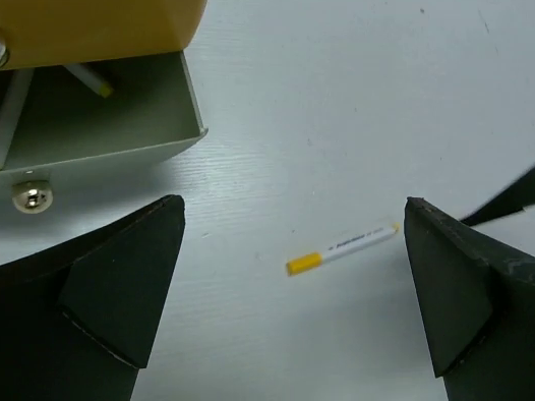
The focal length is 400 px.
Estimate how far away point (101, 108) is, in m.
0.318
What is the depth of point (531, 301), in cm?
6.5
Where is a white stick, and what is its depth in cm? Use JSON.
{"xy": [5, 123], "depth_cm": 27.9}
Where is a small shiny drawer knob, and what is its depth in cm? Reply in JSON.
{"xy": [33, 197], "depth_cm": 24.7}
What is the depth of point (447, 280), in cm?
10.4
